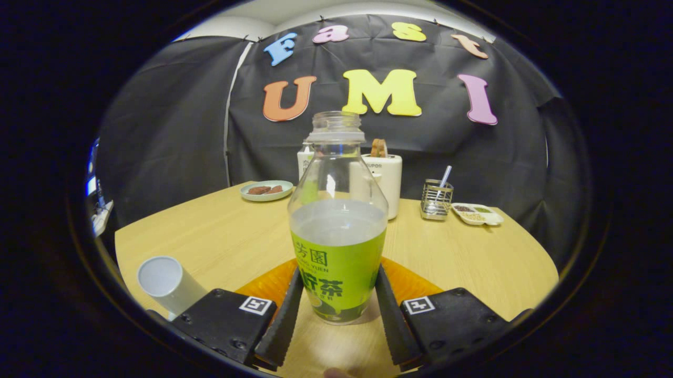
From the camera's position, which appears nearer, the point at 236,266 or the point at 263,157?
the point at 236,266

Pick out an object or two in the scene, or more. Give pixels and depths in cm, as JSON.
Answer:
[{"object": "open bottle", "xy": [337, 220], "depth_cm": 8.9}, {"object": "orange coaster", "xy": [415, 286], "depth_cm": 9.0}, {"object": "table", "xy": [221, 236], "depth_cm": 26.9}]

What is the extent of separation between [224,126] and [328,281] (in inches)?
48.06

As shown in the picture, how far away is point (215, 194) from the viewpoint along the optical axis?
54.7 cm

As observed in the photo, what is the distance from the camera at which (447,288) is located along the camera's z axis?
0.511 ft

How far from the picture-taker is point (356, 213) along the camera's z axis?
9.1 centimetres

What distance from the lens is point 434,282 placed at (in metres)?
0.175

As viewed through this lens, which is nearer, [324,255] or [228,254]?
[324,255]

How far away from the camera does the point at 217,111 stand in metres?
0.754

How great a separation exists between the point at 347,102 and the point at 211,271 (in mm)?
775

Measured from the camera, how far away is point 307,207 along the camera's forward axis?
93mm

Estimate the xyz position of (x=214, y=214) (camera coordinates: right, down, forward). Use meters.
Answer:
(-0.348, 0.071, 0.366)

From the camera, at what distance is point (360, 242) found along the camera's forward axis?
0.089m

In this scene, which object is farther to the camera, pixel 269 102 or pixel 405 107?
pixel 269 102

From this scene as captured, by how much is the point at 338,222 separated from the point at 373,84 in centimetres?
74.2

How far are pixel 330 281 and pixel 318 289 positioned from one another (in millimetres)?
16

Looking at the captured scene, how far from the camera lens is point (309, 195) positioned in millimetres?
95

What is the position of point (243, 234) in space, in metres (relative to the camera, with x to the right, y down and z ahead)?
(-0.200, 0.098, 0.294)
